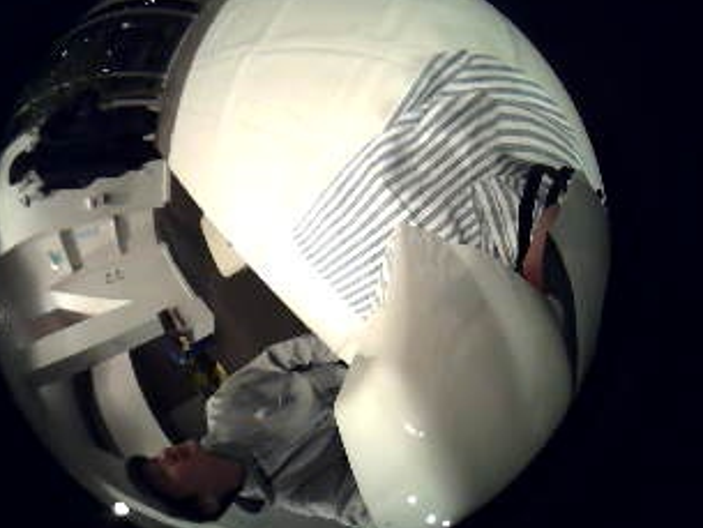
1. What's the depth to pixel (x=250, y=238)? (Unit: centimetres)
29.5cm.
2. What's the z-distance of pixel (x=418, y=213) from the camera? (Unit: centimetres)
16.5cm.
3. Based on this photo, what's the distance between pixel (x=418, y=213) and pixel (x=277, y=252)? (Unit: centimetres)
21.9cm.
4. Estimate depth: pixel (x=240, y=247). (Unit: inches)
12.5in.
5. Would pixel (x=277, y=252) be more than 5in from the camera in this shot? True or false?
True.
